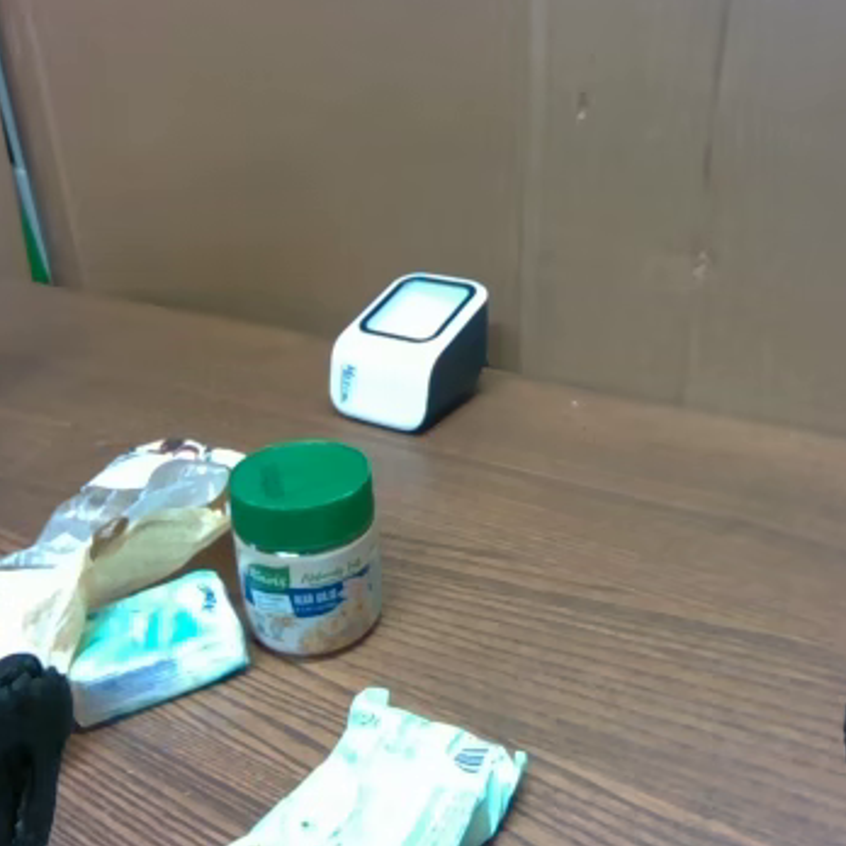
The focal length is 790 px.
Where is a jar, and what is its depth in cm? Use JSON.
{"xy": [302, 506], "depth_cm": 33.9}
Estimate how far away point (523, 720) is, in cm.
33.8
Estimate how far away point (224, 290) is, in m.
0.87
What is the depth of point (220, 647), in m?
0.35
